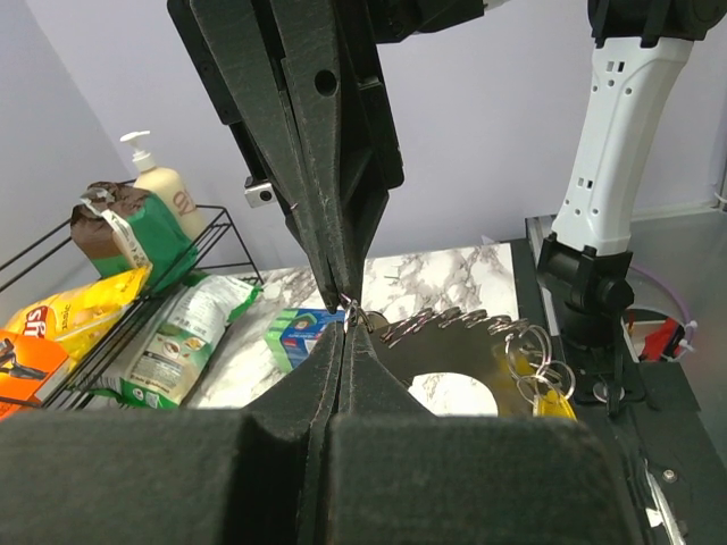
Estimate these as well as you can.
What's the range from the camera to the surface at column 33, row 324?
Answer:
22.6 in
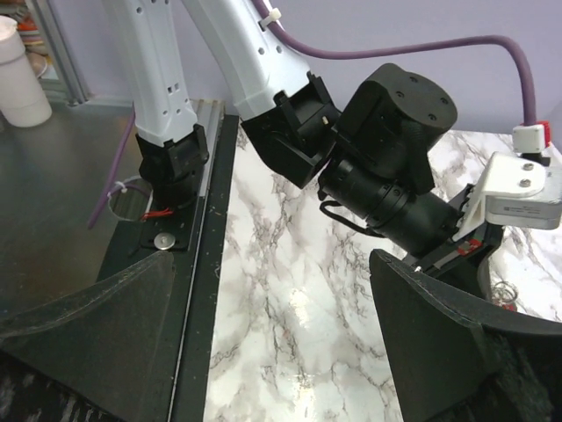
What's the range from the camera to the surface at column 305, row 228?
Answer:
21.7 in
